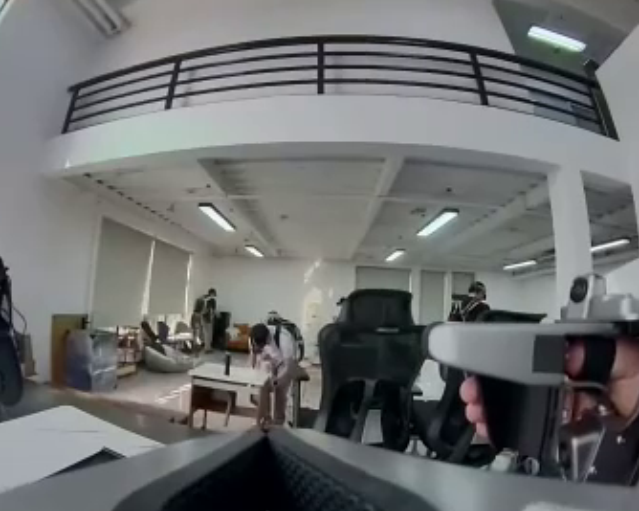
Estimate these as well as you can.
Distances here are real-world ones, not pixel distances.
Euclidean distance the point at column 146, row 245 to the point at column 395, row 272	4.85 meters
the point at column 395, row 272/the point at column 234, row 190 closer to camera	the point at column 234, row 190
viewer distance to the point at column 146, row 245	4.78 meters
